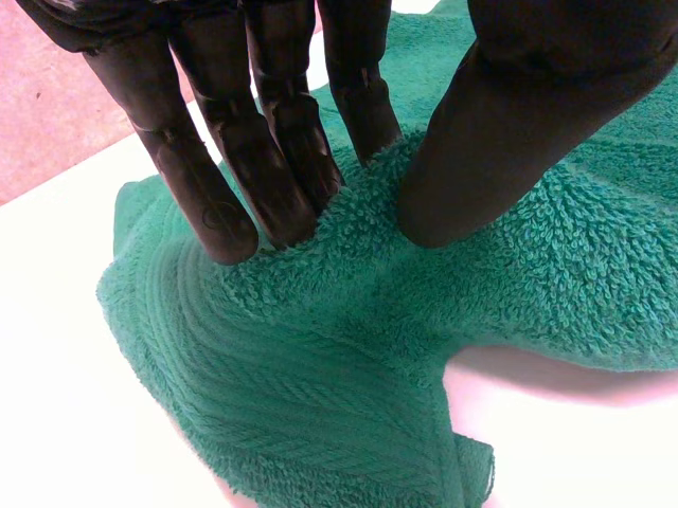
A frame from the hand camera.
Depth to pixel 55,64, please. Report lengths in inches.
Somewhere near 22.0 in.
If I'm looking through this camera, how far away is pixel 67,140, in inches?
Close to 23.6 in.
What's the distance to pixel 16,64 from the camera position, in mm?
Close to 538 mm.
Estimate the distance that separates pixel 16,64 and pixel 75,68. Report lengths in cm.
approx 6.5 cm
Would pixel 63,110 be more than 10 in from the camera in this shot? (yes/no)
Yes.
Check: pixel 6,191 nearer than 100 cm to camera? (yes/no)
Yes.
